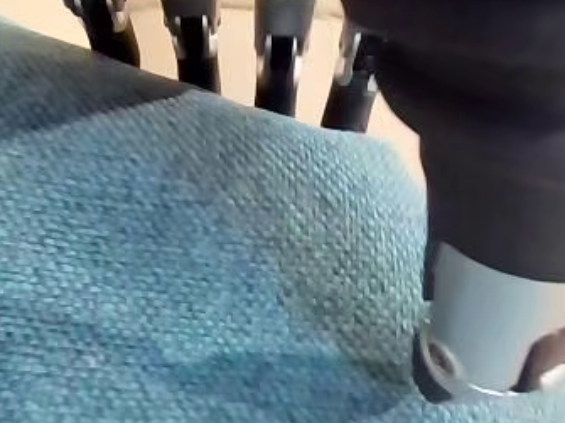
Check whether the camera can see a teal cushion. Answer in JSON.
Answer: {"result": true}
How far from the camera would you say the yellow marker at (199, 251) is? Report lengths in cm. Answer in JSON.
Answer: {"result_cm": null}
